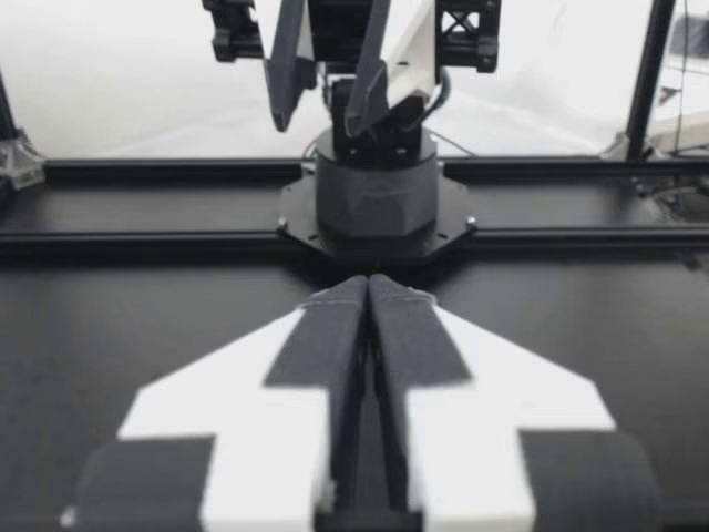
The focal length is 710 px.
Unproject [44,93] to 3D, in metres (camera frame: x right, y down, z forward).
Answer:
(-0.373, -0.189, 0.794)

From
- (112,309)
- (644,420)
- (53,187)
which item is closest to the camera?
(644,420)

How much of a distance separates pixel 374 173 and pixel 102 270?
0.267 meters

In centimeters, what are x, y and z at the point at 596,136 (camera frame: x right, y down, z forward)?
(26.8, -15.1, 86.0)

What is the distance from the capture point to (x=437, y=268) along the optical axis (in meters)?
0.661

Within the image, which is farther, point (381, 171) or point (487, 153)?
point (487, 153)

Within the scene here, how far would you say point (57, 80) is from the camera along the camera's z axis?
2.592ft

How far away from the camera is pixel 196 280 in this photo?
64.1 cm

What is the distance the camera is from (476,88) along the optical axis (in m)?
0.892

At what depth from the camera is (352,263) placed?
64.0 centimetres

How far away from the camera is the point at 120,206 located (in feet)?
2.431

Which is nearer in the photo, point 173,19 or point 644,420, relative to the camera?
point 644,420

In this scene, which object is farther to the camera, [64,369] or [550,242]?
[550,242]

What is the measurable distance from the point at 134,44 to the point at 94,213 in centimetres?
20.3

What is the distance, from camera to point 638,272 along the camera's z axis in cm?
65.8

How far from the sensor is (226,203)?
0.747 metres

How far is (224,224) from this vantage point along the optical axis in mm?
714

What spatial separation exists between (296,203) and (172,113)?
24.1 centimetres

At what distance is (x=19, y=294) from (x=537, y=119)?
616mm

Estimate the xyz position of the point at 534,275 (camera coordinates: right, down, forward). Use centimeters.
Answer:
(14.6, 1.3, 65.3)

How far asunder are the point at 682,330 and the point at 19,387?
20.77 inches

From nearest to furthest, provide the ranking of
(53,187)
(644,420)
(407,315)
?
1. (407,315)
2. (644,420)
3. (53,187)

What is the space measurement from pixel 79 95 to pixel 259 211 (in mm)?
267
